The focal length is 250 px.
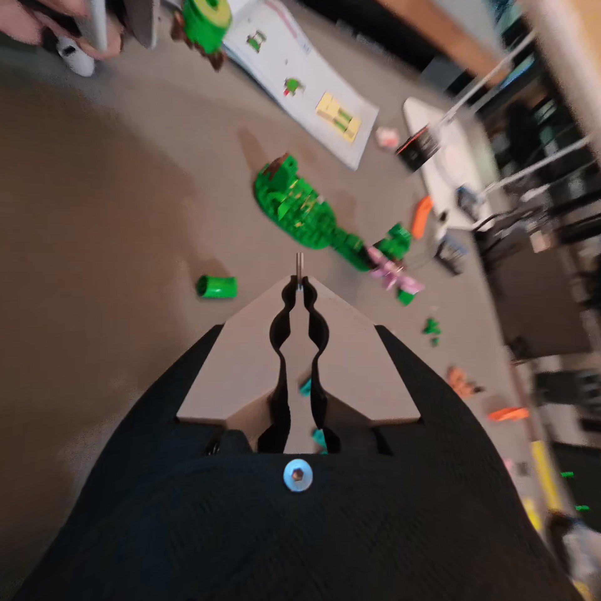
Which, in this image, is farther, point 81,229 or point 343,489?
point 81,229

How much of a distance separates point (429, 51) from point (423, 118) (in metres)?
0.151

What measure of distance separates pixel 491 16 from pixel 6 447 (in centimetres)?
94.7

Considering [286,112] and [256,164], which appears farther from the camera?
[286,112]

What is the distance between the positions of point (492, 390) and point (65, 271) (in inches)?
18.52

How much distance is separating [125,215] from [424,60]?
2.033ft

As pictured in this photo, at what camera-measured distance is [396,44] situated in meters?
0.441

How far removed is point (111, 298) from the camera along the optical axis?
163 mm

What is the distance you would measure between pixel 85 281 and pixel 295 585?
7.43 inches

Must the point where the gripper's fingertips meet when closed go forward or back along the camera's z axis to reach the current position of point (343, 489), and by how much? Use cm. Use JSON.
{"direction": "back", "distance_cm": 10.5}

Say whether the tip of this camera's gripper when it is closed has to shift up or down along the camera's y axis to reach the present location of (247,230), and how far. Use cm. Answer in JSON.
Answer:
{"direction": "up", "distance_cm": 4.8}

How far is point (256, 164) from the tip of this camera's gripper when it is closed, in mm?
154

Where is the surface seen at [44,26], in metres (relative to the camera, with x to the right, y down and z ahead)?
(-0.165, -0.177, 0.163)

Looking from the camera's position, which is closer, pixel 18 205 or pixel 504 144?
pixel 18 205

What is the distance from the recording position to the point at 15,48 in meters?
0.170

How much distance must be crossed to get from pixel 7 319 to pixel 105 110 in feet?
0.528

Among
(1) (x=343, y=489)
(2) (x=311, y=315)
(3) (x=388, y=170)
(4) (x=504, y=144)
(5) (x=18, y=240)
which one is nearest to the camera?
(1) (x=343, y=489)

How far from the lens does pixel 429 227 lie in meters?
0.362

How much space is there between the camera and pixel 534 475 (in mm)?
345

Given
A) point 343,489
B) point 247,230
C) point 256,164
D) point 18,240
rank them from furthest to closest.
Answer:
point 256,164 → point 247,230 → point 18,240 → point 343,489

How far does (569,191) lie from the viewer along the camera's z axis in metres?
1.607

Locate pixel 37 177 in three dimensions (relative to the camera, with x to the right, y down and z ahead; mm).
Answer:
(-166, -78, 159)

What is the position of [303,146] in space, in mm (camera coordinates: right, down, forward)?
(3, -170, 278)

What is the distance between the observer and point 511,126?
5.421 feet

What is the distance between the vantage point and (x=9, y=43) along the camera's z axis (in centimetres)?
16.9

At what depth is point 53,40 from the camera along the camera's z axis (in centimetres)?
16.8

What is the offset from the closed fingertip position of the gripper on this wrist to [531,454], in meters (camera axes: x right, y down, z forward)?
(0.322, 0.229, 0.199)
